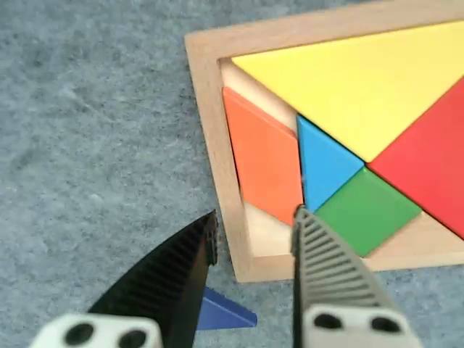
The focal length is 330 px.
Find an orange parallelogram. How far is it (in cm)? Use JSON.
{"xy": [264, 163], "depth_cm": 13.5}
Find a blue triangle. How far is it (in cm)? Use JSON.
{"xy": [326, 163], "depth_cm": 13.2}
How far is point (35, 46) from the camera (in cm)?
12.6
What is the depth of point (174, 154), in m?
0.145
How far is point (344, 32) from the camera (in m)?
0.110
